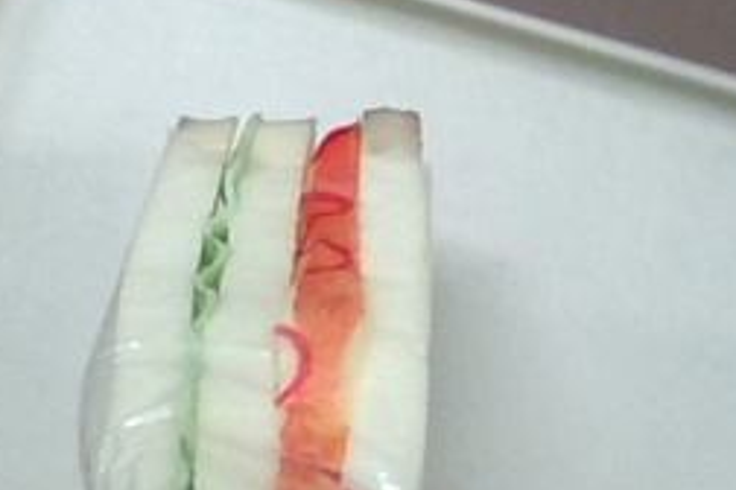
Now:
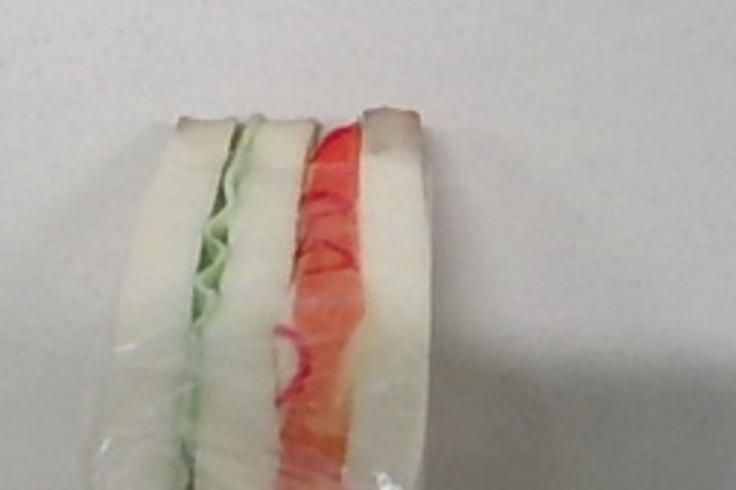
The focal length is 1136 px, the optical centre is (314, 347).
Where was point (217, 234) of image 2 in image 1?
moved
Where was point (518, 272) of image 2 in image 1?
out of view
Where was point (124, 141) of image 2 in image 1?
hidden
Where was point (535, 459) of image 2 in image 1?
out of view
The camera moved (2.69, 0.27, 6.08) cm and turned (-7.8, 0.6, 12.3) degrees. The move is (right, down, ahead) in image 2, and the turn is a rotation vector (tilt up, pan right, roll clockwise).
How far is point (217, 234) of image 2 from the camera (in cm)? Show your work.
Match in image 1: it moved, so can't triangulate
Depth by eye ≈ 19.5 cm
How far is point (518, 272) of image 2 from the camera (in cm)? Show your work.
Match in image 1: out of view, so can't triangulate
Depth by eye ≈ 22.4 cm
